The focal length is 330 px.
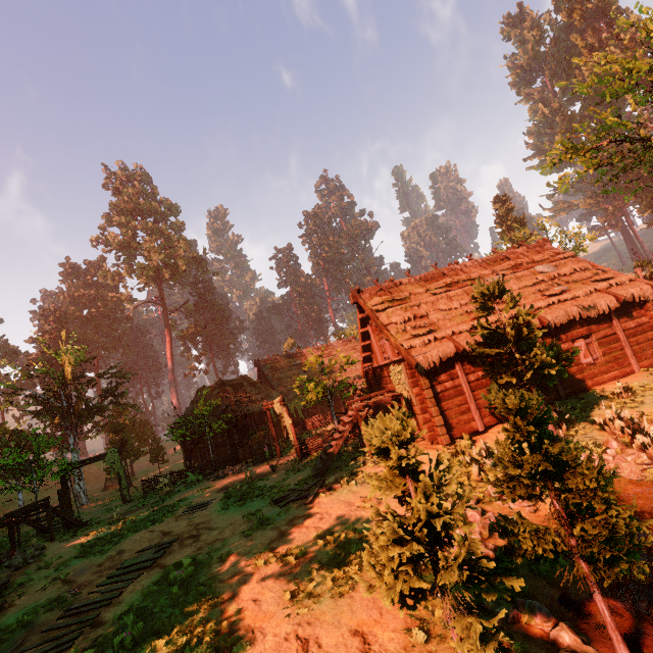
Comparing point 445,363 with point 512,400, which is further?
point 445,363

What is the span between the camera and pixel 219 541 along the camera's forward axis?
10.4 metres

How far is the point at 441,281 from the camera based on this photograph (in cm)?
1775

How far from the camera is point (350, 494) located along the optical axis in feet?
36.4

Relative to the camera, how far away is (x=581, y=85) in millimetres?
17656

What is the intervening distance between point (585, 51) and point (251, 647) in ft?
292

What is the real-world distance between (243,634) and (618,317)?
18.5m

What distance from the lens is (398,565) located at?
423cm

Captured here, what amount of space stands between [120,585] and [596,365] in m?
19.3

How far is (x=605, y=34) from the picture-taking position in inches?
2347

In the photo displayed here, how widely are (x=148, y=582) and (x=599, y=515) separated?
10.7 m

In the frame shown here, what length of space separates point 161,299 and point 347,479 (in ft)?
198

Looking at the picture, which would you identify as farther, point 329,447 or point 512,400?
point 329,447

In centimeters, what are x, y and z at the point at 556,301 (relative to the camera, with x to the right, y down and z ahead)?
(1050, -114, 1490)

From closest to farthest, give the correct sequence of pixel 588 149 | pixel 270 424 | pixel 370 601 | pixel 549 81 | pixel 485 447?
pixel 370 601 < pixel 485 447 < pixel 588 149 < pixel 270 424 < pixel 549 81

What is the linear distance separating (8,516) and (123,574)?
28.0ft

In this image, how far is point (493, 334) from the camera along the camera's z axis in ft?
39.0

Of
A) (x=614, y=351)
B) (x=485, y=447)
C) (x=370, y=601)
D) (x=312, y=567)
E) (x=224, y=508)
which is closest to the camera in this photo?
(x=370, y=601)

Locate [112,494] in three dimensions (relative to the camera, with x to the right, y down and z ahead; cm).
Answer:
(-1920, 1508, 2933)

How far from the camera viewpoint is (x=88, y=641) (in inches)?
277

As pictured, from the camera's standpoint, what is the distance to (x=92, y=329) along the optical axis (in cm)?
6341

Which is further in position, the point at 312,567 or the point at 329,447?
the point at 329,447

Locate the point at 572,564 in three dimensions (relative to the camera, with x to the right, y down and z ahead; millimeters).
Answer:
(5059, 4891, 6703)
